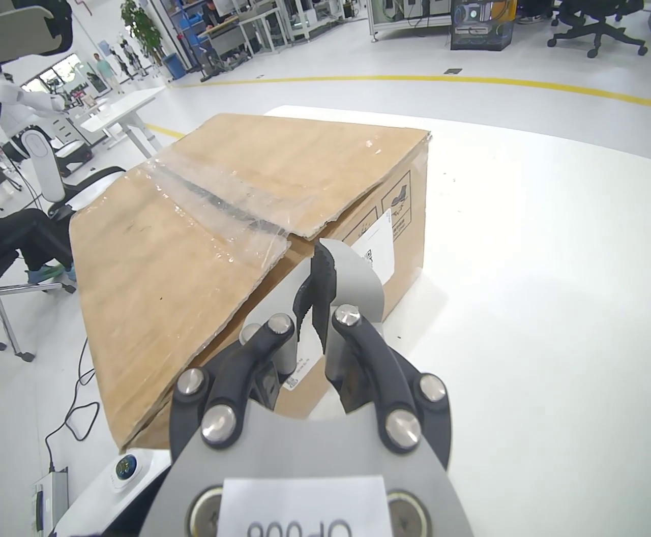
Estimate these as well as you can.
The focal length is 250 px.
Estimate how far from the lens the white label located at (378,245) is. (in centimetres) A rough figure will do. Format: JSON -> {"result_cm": 17}
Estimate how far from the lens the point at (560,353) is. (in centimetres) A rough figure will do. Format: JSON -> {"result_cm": 19}
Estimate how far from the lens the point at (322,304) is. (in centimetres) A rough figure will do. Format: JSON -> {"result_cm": 11}
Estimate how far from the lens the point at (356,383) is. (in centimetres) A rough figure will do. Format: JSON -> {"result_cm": 8}
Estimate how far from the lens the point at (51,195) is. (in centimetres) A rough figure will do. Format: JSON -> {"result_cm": 169}
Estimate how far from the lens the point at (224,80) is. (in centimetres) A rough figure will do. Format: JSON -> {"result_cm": 405}
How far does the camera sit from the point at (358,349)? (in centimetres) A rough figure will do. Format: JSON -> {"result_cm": 8}
